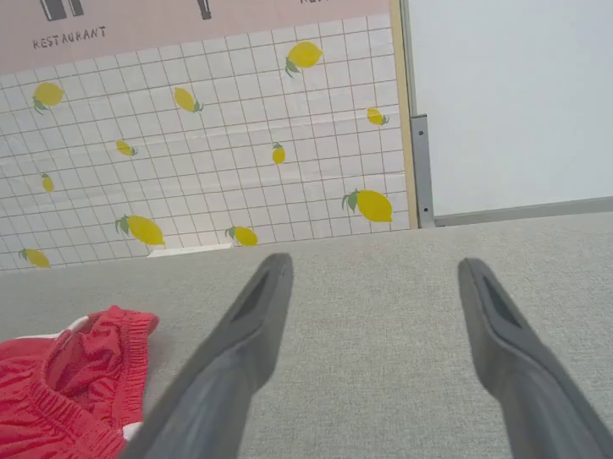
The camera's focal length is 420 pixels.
The camera's distance to the spot at (608, 450) comes out to 2.2 inches.
The spot at (83, 259) lies at roughly 47.3 inches from the camera.
Of the spot at (571, 289) and the spot at (291, 117), the camera is farther from the spot at (291, 117).
Straight-line distance, the spot at (83, 259) to the spot at (608, 450): 51.8 inches.
The straight-line distance between the spot at (162, 199) and the spot at (291, 117) is 15.3 inches.
Looking through the camera, the spot at (115, 189) is about 42.9 inches away.
Seen from the camera, the spot at (162, 199) lies at a depth of 42.4 inches.
The camera sees the spot at (570, 183) at a depth of 40.2 inches.
